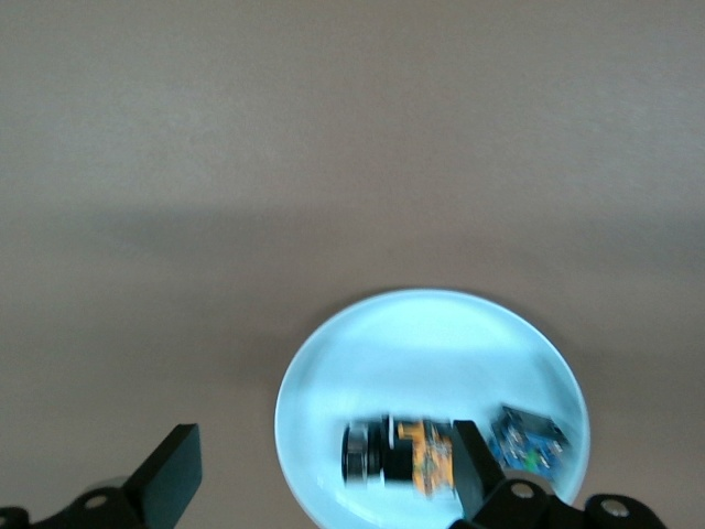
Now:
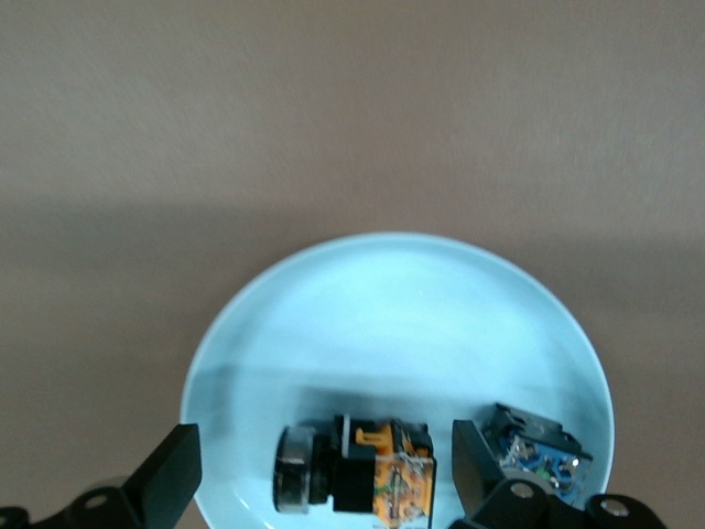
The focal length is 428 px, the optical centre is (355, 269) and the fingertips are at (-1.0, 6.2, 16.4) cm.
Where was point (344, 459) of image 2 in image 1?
[390, 450]
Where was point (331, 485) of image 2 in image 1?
[382, 463]
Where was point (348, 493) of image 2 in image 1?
[394, 469]
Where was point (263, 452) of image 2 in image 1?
[333, 441]
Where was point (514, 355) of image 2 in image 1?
[512, 368]
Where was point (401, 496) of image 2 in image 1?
[432, 471]
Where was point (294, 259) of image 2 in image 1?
[350, 310]
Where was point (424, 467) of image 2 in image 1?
[447, 451]
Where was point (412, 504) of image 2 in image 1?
[440, 476]
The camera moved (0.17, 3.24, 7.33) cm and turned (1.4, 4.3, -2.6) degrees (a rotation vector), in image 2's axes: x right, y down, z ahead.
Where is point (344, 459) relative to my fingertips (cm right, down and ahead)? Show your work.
Match in image 1: (390, 450)
Lens distortion: small
Corrected for the turn = (390, 450) rotated by (-1.4, -4.3, 2.6) degrees = (349, 463)
Disparity in x = 349 - 344 = 5 px, too small to triangulate
Depth by eye ~ 17.1 cm
Right of the camera = (x - centre x) * depth / focal length = (344 - 355) * 17.1 / 428 = -0.4 cm
Down from the camera = (y - centre y) * depth / focal length = (459 - 269) * 17.1 / 428 = 7.6 cm
Offset = (right, down, depth) - fingertips = (-0.4, 7.6, 17.1) - (-1.0, 6.2, 16.4) = (0.6, 1.4, 0.7) cm
Between the fingers? maybe
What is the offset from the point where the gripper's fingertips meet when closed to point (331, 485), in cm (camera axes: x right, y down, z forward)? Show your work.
Match in image 1: (382, 463)
Lens distortion: small
Corrected for the turn = (382, 463) rotated by (-1.4, -4.3, 2.6) degrees = (341, 476)
Disparity in x = 341 - 331 = 10 px
Pixels from centre = 341 - 355 = -14 px
Depth = (focal length * move right - pixels from centre * move ahead) / disparity = (428 * 0.17 - (-14) * 7.33) / 10 = (72.76 - (-102.62)) / 10 = 175.38 / 10 = 17.5 cm
Right of the camera = (x - centre x) * depth / focal length = (331 - 355) * 17.5 / 428 = -1.0 cm
Down from the camera = (y - centre y) * depth / focal length = (485 - 269) * 17.5 / 428 = 8.8 cm
Offset = (right, down, depth) - fingertips = (-1.0, 8.8, 17.5) - (-1.0, 6.2, 16.4) = (0.0, 2.6, 1.1) cm
Between the fingers? no
